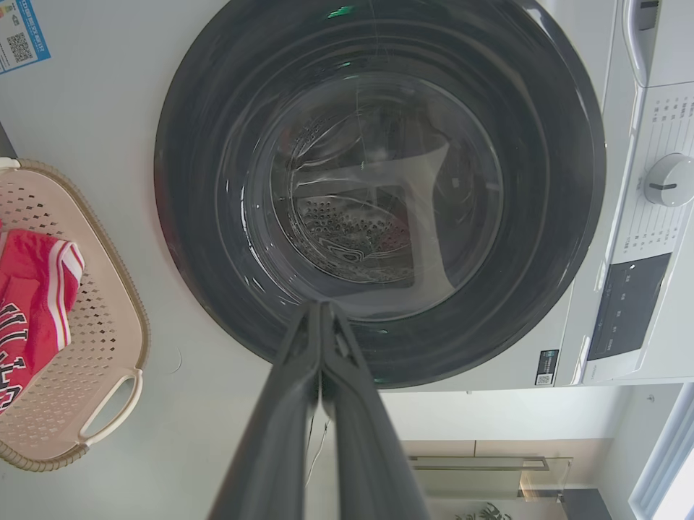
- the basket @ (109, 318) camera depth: 426 mm
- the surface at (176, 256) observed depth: 387 mm
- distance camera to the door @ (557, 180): 351 mm
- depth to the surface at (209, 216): 386 mm
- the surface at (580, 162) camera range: 341 mm
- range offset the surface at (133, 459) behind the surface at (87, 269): 199 mm
